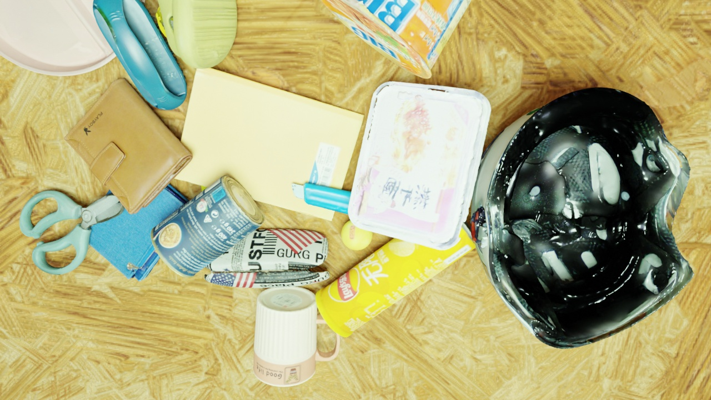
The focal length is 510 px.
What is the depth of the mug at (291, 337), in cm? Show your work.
Opposite edges: (296, 287), (296, 385)
Actual size parallel to the image plane ≈ 13.0 cm
Size in pixels = 385 − 287 = 98 px
Depth = focal length × actual size ÷ size in pixels = 510 × 13.0 ÷ 98 = 67.7 cm
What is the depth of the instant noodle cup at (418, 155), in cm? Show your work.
Opposite edges: (435, 86), (401, 240)
Actual size parallel to the image plane ≈ 18.0 cm
Size in pixels = √((435 − 401)² + (240 − 86)²) = 158 px
Depth = focal length × actual size ÷ size in pixels = 510 × 18.0 ÷ 158 = 58.1 cm
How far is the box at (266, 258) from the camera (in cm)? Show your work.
Opposite edges: (205, 278), (329, 273)
Actual size parallel to the image plane ≈ 16.2 cm
Size in pixels = √((329 − 205)² + (278 − 273)²) = 124 px
Depth = focal length × actual size ÷ size in pixels = 510 × 16.2 ÷ 124 = 66.6 cm
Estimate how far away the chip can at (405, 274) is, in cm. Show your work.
Opposite edges: (325, 322), (464, 226)
Actual size parallel to the image plane ≈ 21.4 cm
Size in pixels = √((464 − 325)² + (322 − 226)²) = 169 px
Depth = focal length × actual size ÷ size in pixels = 510 × 21.4 ÷ 169 = 64.6 cm
